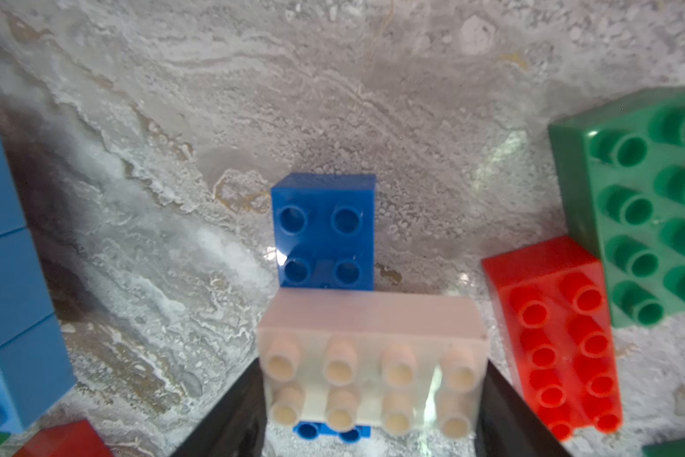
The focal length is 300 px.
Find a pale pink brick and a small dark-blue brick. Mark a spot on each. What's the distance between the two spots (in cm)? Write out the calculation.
Pale pink brick: pixel (373, 326), depth ≈ 8.3 cm
Small dark-blue brick: pixel (324, 230), depth ≈ 9.3 cm
Offset across the image ≈ 2.9 cm
Depth offset = 9.3 - 8.3 = 1.0 cm
Distance = √(offset across the image² + depth offset²) = √(2.9² + 1.0²) = 3.1 cm
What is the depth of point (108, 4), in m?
0.10
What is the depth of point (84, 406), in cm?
15.1
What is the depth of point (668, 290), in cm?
9.2
